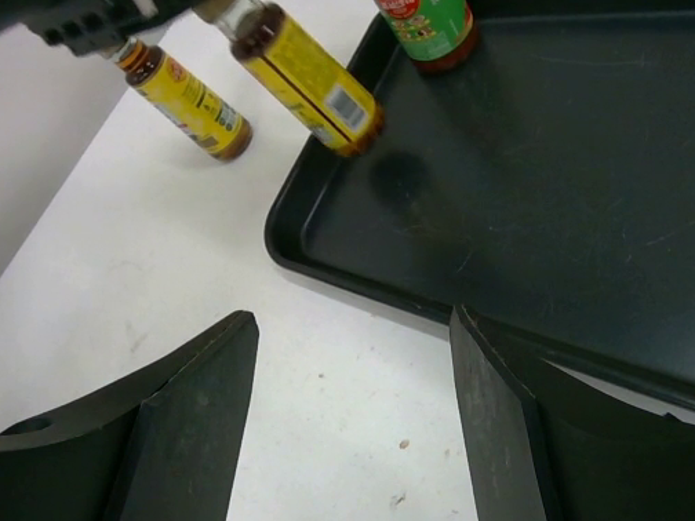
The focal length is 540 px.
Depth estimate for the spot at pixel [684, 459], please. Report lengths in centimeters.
4.3
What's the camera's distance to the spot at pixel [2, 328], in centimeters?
56.6
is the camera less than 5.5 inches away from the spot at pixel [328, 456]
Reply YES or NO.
NO
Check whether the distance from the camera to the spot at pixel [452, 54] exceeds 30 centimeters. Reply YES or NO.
YES
